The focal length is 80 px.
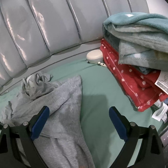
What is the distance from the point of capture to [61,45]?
1.123 feet

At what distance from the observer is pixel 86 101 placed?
25.6 cm

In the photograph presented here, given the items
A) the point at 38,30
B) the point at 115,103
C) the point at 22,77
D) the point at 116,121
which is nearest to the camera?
the point at 116,121

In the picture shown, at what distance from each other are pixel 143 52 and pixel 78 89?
226 mm

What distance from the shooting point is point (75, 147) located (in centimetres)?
14.9

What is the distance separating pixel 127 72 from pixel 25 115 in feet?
1.324

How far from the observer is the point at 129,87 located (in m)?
0.208

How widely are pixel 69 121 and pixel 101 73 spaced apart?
223mm

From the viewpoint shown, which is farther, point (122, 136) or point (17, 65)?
point (17, 65)

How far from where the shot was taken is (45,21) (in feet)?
0.804

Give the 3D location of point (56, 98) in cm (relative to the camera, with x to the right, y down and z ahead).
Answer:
(-9.6, 5.1, 26.8)

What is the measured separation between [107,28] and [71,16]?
0.169m

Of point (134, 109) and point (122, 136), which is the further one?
point (134, 109)

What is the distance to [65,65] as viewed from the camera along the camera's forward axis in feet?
1.409

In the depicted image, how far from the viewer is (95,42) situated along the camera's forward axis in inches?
14.76

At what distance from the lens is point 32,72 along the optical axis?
1.344 ft

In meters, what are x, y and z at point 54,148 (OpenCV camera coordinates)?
(-0.073, 0.170, 0.148)

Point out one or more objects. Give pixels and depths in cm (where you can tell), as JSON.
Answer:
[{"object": "crumpled hood", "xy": [37, 84], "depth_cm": 29.7}, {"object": "grey hoodie", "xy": [59, 106], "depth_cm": 24.3}, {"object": "padded grey headboard", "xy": [31, 32], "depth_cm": 25.6}, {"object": "teal blanket", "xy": [144, 32]}]
